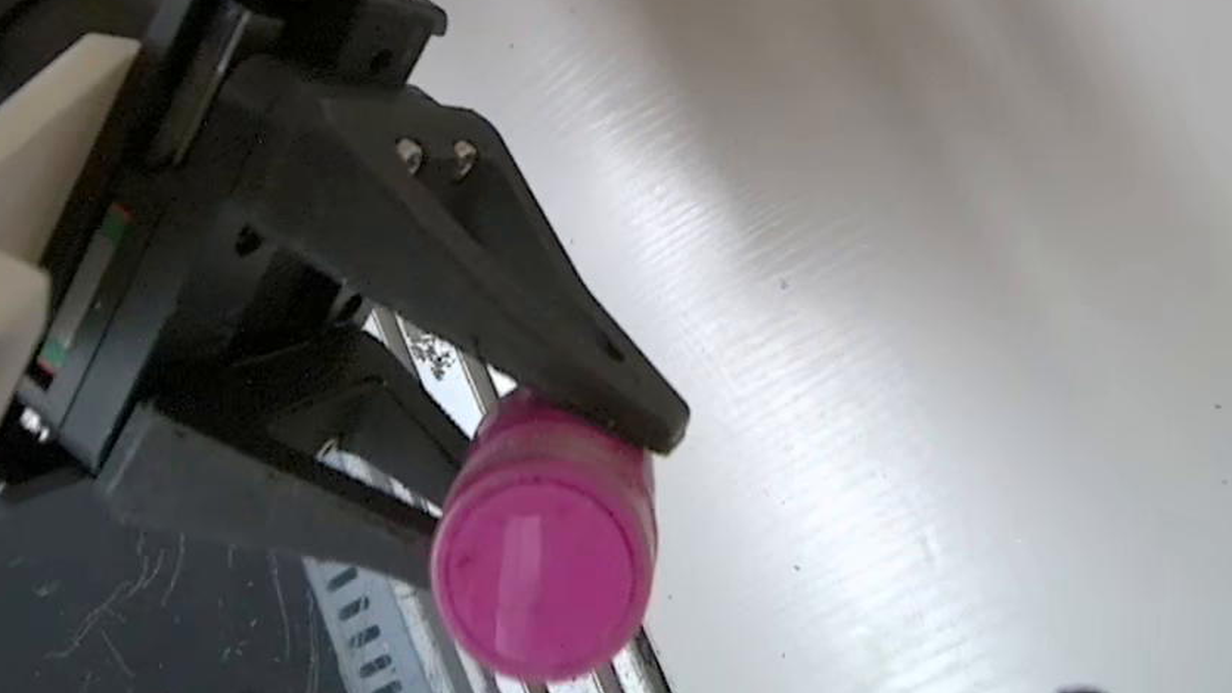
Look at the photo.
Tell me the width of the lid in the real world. That'd be about 3.3 centimeters.
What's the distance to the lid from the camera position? Somewhere near 14.6 centimeters.
